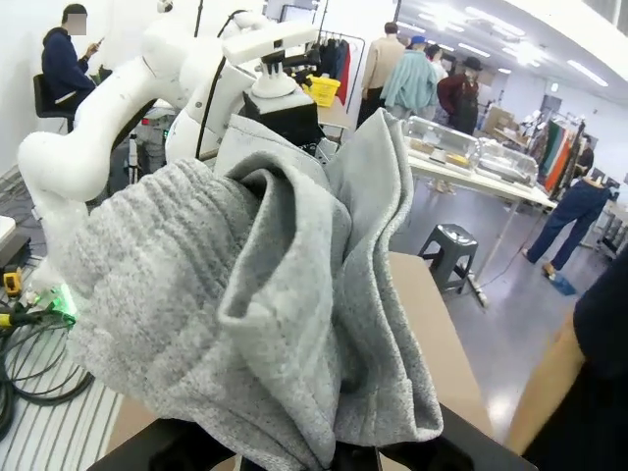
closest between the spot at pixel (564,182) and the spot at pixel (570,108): the spot at pixel (564,182)
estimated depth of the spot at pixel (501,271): 279 centimeters
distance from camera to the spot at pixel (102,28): 264 centimeters
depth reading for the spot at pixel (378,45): 349 centimeters
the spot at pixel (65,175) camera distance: 52 centimeters
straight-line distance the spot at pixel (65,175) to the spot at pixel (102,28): 339 centimeters
